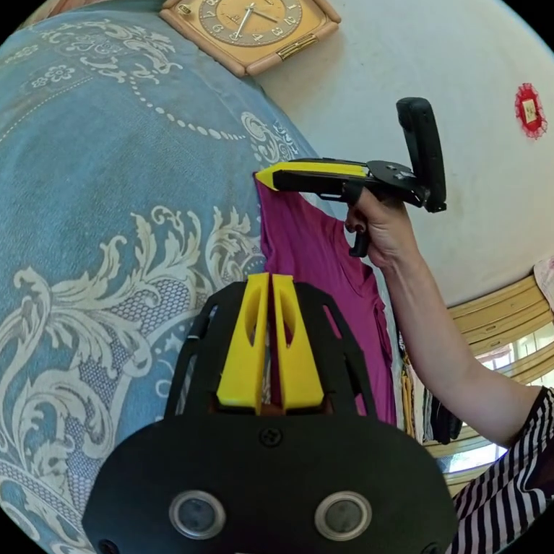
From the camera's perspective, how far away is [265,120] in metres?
0.367

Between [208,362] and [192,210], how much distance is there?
5.08 inches

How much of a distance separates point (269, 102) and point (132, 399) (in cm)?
66.4

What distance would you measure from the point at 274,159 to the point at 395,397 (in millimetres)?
790

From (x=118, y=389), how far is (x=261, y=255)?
0.565 ft

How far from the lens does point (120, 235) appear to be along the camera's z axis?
0.101m

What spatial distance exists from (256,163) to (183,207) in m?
0.171

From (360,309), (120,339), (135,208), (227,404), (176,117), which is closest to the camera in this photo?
(227,404)

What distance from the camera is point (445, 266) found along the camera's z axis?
40.54 inches

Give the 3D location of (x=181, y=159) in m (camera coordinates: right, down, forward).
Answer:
(-0.089, -0.111, 0.160)

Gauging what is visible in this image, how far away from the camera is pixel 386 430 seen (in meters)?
0.045

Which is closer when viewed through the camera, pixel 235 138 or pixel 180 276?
pixel 180 276

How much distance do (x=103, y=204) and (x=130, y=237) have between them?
0.099ft

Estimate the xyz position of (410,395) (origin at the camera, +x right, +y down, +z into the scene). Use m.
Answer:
(0.561, 0.485, 0.643)

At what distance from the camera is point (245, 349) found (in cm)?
7.7

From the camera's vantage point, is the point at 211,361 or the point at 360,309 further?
the point at 360,309

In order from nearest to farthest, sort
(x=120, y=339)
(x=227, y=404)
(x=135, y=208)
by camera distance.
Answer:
1. (x=227, y=404)
2. (x=120, y=339)
3. (x=135, y=208)

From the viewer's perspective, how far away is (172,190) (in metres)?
0.143

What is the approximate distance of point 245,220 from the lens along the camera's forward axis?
208 mm

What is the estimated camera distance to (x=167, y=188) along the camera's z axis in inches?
5.48

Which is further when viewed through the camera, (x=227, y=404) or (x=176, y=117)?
(x=176, y=117)

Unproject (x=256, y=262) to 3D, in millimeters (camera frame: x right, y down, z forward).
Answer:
(-20, -15, 202)

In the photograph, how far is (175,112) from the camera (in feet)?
0.547
